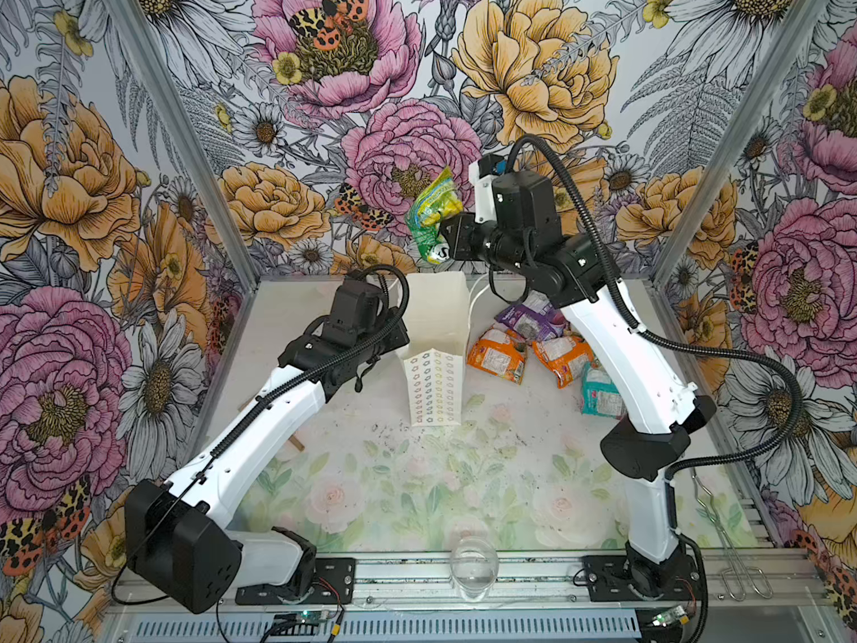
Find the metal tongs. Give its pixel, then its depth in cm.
(732, 579), 76.4 cm
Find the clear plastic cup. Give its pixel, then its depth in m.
(475, 562), 0.786 m
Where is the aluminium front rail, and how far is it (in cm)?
(728, 576), 77.2 cm
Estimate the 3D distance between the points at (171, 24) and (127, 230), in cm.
39.0
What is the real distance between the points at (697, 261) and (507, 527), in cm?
81.8
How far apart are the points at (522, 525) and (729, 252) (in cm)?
77.0
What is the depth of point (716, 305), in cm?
103.7
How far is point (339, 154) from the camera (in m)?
0.984
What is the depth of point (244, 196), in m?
1.068
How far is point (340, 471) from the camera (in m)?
0.881
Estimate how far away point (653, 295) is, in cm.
123.1
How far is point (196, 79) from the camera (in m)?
0.864
